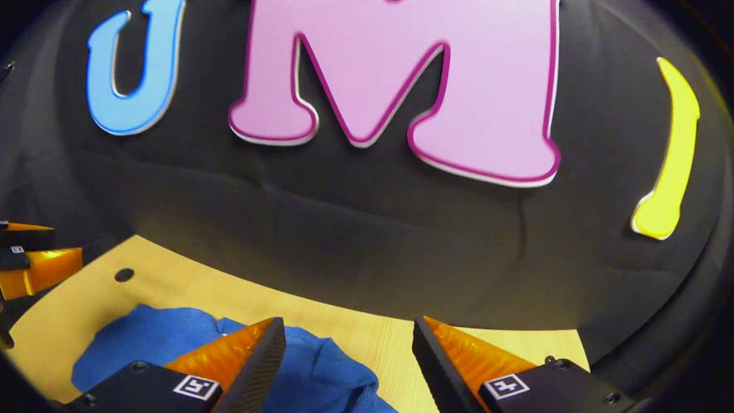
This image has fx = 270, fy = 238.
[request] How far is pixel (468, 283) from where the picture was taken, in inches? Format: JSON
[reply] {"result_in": 13.3}
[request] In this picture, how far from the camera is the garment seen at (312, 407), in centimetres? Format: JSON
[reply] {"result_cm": 23.4}
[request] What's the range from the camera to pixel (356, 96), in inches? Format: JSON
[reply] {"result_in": 9.2}
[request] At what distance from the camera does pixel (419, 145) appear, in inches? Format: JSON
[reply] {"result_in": 9.6}
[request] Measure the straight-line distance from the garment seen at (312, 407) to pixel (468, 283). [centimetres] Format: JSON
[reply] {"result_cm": 28.4}
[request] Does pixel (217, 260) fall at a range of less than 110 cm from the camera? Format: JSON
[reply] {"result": true}
